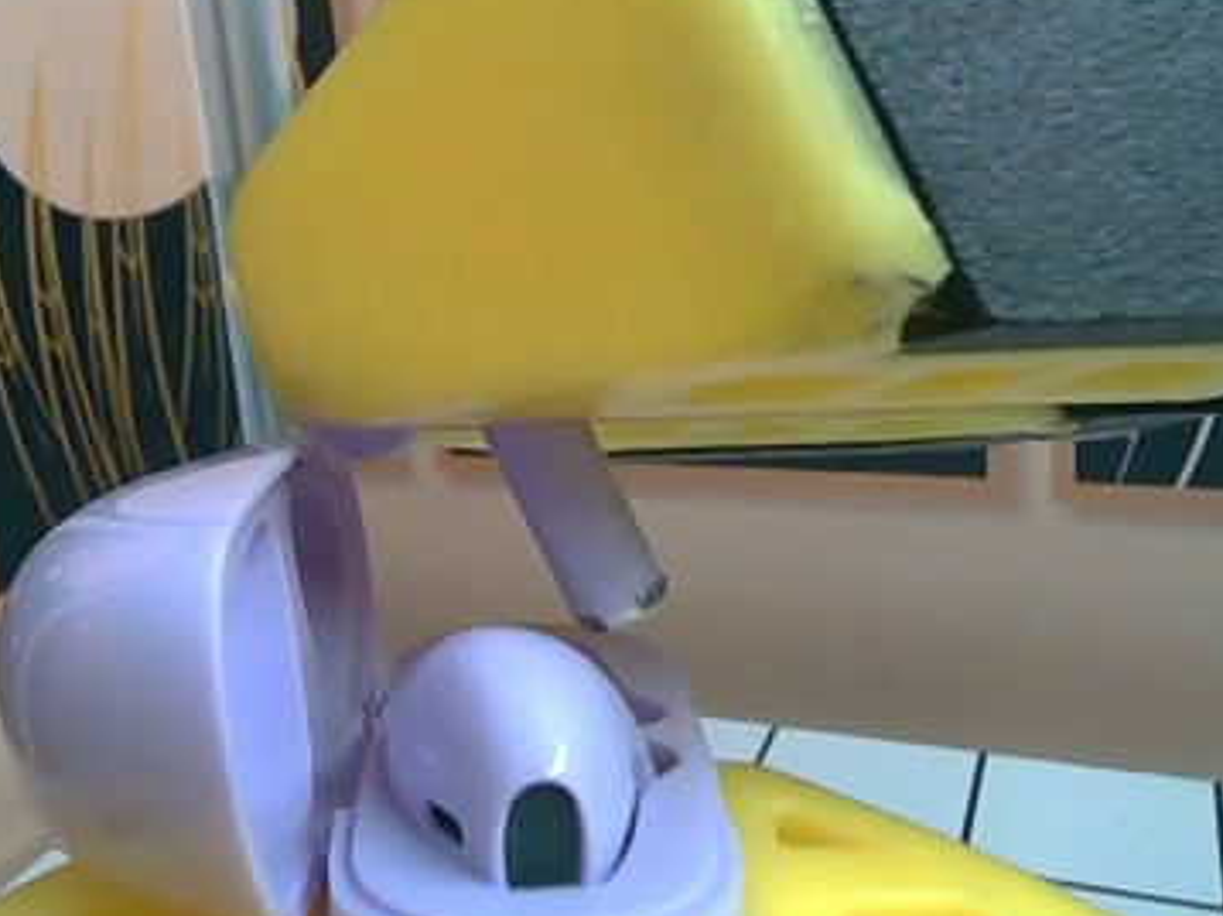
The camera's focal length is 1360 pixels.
how far apart the lid at (189,651) and the earbud at (514,753)
Use cm. A rough figure will do.
=> 2
